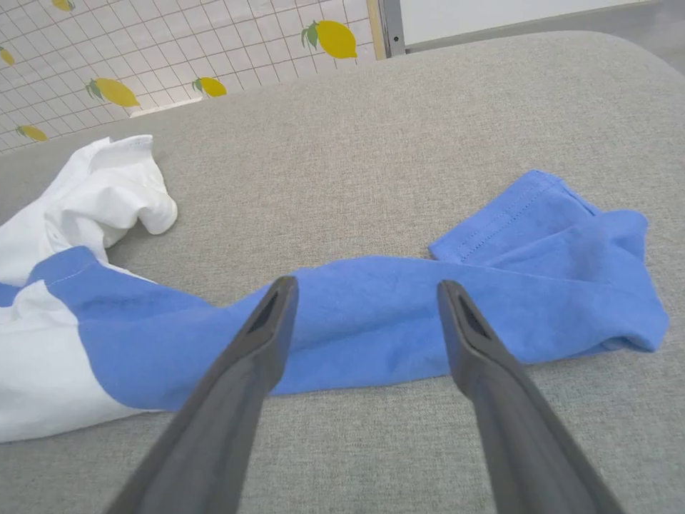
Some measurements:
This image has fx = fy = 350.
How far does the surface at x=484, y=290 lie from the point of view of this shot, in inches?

Somewhere near 6.8 in.

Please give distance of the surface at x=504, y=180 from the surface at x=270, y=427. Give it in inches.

About 8.4 in.

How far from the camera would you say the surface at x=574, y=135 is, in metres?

Depth: 0.253 m.

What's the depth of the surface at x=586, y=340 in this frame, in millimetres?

It's about 149 mm away.

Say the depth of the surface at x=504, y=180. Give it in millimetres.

It's 239 mm away.

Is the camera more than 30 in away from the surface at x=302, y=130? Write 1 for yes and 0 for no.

0

